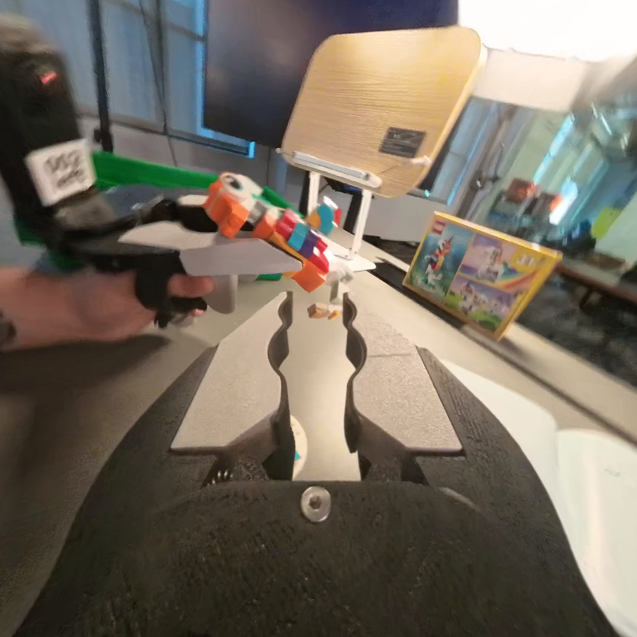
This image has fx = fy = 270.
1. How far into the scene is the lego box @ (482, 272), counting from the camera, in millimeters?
423 millimeters
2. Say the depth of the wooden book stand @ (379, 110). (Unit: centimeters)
45.3 centimeters
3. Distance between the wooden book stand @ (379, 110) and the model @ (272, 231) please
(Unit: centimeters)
44.8 centimeters
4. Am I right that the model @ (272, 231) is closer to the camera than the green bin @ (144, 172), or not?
yes
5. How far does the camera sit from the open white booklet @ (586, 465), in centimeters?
22.4 centimeters
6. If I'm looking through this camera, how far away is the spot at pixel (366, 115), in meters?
0.466 meters
